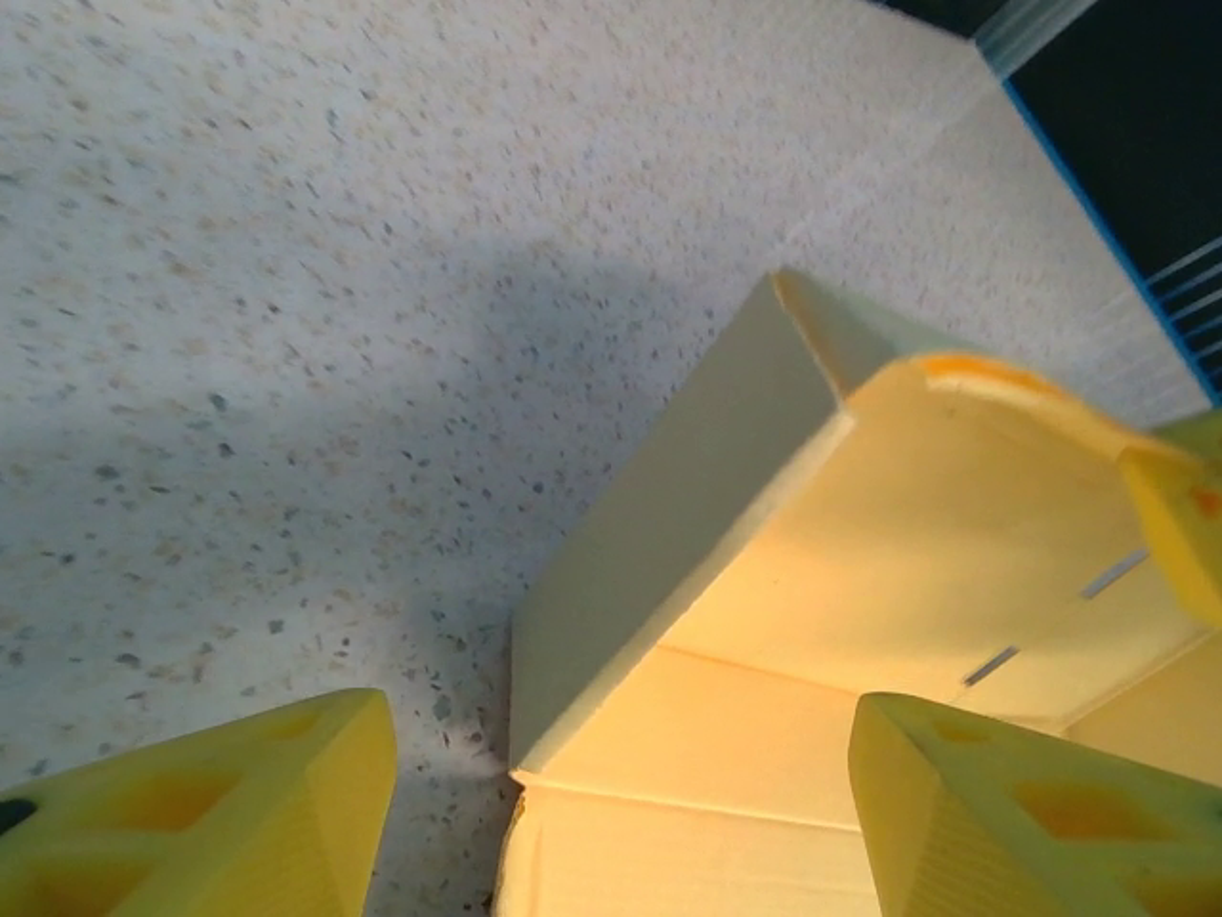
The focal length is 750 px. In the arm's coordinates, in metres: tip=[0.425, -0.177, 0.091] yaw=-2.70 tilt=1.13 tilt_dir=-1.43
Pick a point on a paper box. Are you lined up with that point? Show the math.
Paper box: pixel (863, 507)
Spot straight below the gripper: (415, 803)
Offset right in the picture ≈ 0.061 m
Offset up in the picture ≈ 0.053 m
Picture right, in the arm's axes = (cos(yaw), sin(yaw)) = (cos(-2.70), sin(-2.70)) = (-0.904, -0.427)
Picture up, in the arm's axes = (-sin(yaw), cos(yaw)) = (0.427, -0.904)
Move = offset right × picture right + offset up × picture up = 0.061 × (-0.904, -0.427) + 0.053 × (0.427, -0.904) = (-0.033, -0.074) m
Goal = tip + move = (0.425, -0.177) + (-0.033, -0.074) = (0.392, -0.251) m
Length of the move = √((-0.033)² + (-0.074)²) = 0.081 m
Lined up (within 0.02 m)? 0.081 ≥ 0.02, so no
